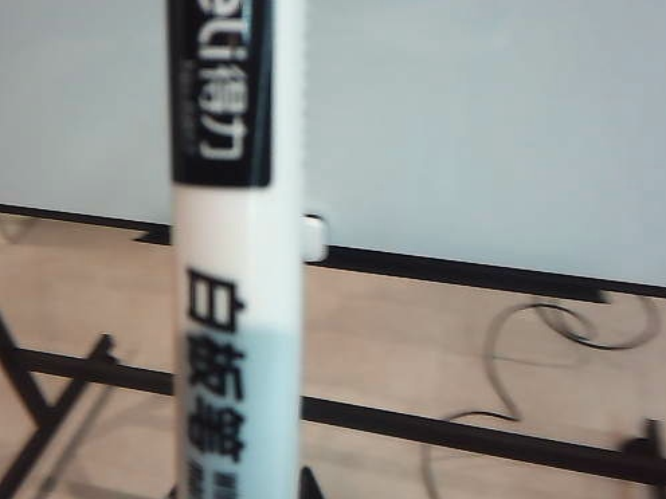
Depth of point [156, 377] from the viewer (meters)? 1.128 meters.
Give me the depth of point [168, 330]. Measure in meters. Its depth is about 1.644 meters.
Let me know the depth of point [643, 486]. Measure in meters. Roughly 1.242 meters.
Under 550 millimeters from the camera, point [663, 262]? No
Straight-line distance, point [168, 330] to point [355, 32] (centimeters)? roughly 121.9 centimeters
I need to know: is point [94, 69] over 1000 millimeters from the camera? No
